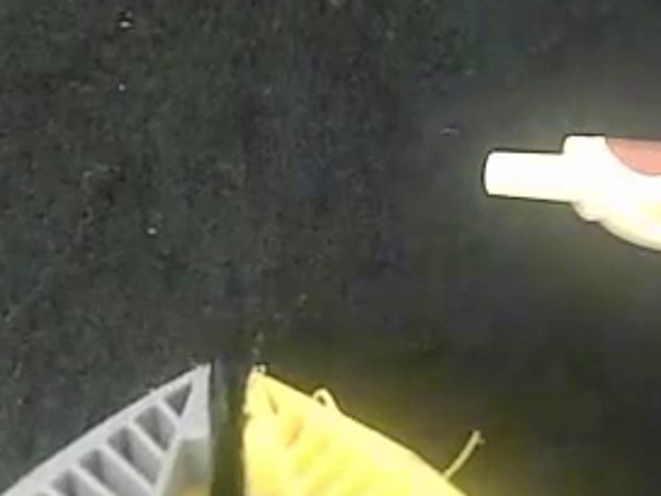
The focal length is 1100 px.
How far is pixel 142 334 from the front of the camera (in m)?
0.144

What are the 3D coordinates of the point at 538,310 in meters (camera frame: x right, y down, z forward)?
(0.027, 0.008, 0.145)

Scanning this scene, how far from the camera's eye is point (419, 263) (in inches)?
5.72

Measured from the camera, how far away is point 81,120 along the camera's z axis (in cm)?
14.7

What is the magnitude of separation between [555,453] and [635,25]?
5.8 cm

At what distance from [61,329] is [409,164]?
0.165ft

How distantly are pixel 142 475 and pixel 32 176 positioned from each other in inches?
1.99

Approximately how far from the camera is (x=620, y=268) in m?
0.146

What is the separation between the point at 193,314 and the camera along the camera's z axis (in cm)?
14.4

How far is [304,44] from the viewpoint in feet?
0.487

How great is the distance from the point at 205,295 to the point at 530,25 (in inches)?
2.24

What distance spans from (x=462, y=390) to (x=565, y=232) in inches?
0.98

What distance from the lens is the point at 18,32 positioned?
5.83 inches

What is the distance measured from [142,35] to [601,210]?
6.5 centimetres

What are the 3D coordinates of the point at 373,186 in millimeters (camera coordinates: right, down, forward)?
(6, -8, 146)

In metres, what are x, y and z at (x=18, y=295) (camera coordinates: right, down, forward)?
(-0.040, 0.006, 0.144)

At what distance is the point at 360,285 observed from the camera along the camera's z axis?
14.5 centimetres

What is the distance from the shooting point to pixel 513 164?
0.478ft
